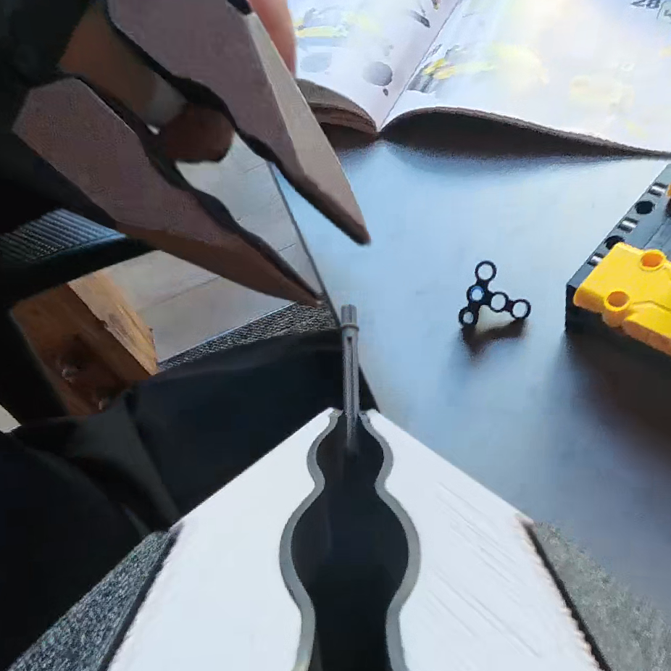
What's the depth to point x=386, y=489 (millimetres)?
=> 103 millimetres, roughly.
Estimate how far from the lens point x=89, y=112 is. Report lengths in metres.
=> Point x=89, y=112 sits about 0.191 metres away.
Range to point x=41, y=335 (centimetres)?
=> Roughly 102.9 centimetres.
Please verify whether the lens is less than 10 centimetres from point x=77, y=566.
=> No.
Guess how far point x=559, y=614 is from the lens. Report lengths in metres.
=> Maybe 0.072 metres.
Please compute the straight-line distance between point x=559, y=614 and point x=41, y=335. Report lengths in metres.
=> Just about 1.090 metres.
